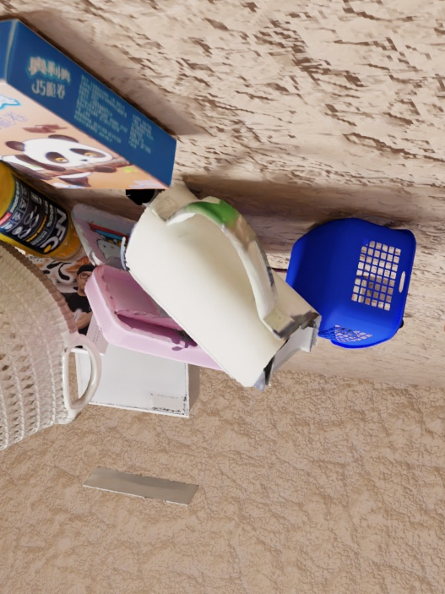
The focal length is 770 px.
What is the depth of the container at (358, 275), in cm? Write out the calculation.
Edges: (350, 217), (350, 348)
Real size: about 10.3 cm
Size in the image = 348 - 217 = 131 px
Depth = focal length * real size / size in the image = 770 * 10.3 / 131 = 60.5 cm
